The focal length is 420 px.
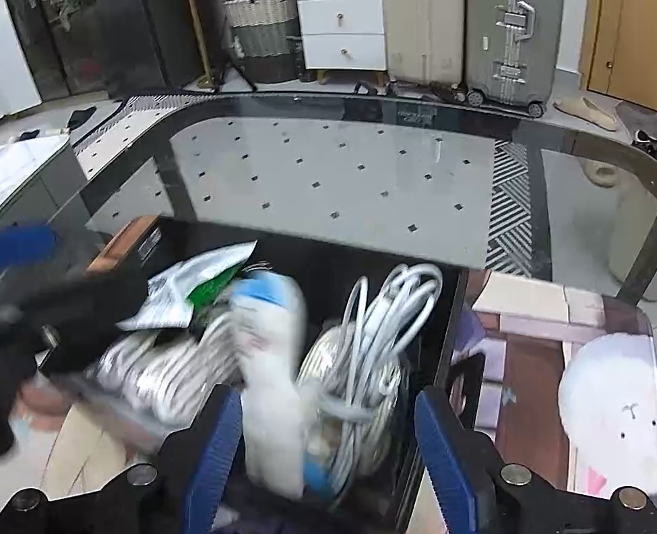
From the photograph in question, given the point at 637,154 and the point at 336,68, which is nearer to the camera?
the point at 637,154

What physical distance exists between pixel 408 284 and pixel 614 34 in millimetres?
2048

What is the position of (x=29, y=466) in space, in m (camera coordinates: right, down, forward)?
(-0.192, 0.124, 0.190)

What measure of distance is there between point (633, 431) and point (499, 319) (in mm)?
113

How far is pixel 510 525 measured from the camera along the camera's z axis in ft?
0.20

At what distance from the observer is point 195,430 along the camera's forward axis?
89mm

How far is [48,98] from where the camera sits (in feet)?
7.23

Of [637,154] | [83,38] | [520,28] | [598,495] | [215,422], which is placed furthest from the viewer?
[83,38]

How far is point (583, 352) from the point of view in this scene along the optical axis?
0.22 metres

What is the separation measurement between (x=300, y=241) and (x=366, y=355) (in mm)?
67

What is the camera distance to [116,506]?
6.0 cm

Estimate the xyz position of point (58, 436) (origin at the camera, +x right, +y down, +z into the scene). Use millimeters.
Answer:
(-172, 104, 206)

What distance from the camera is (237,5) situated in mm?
1518

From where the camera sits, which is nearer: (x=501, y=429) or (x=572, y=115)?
(x=501, y=429)

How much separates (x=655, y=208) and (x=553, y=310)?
9.73 inches

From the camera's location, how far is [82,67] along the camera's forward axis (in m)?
1.94

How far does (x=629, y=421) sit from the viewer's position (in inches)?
7.15

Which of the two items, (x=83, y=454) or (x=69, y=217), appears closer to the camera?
(x=83, y=454)

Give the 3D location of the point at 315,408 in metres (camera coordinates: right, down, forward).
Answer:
(-0.005, 0.055, 0.156)

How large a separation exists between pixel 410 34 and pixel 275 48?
606 millimetres

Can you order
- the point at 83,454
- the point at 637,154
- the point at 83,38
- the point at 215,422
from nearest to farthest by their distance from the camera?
the point at 215,422
the point at 83,454
the point at 637,154
the point at 83,38

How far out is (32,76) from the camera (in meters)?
2.08

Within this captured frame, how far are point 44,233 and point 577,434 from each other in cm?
29.2
